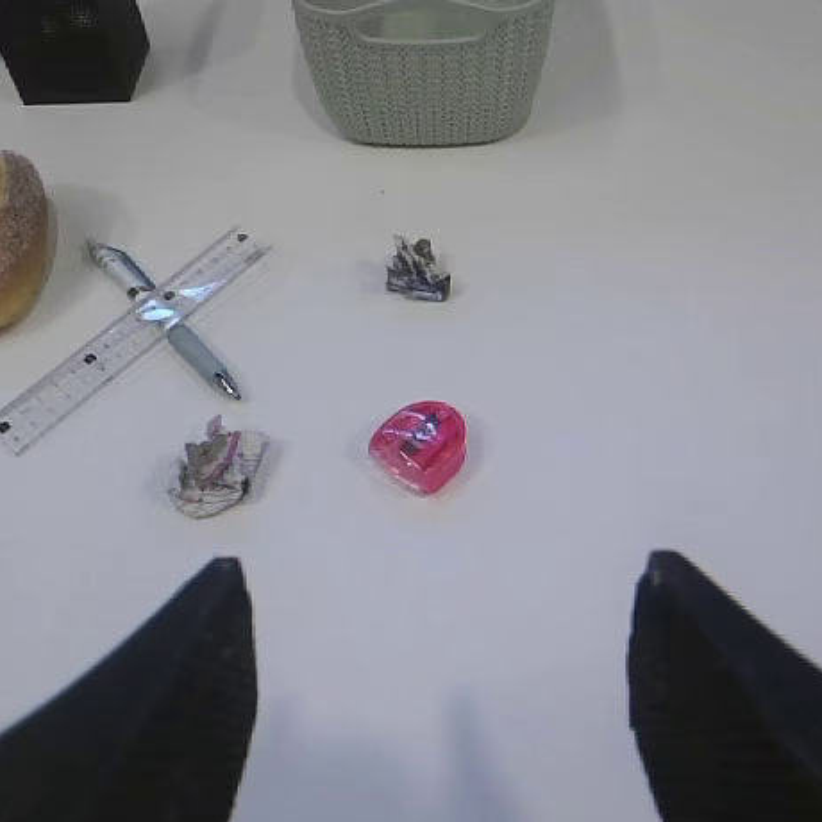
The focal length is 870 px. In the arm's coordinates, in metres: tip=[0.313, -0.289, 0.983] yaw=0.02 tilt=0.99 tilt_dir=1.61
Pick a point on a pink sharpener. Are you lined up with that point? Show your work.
Pink sharpener: at (420, 445)
Going straight down, the gripper lands at: (443, 808)
Offset right in the image ~ -0.007 m
Offset up in the image ~ 0.142 m
Image right, in the arm's axes = (cos(yaw), sin(yaw)) = (cos(0.02), sin(0.02)) = (1.000, 0.020)
Image up, in the arm's axes = (-sin(yaw), cos(yaw)) = (-0.020, 1.000)
Move = offset right * image right + offset up * image up = -0.007 * (1.000, 0.020) + 0.142 * (-0.020, 1.000) = (-0.010, 0.142) m
Goal = tip + move = (0.313, -0.289) + (-0.010, 0.142) = (0.303, -0.147) m
Distance to move = sqrt((-0.010)**2 + 0.142**2) = 0.142 m
Lined up (within 0.02 m)? 0.142 >= 0.02, so no
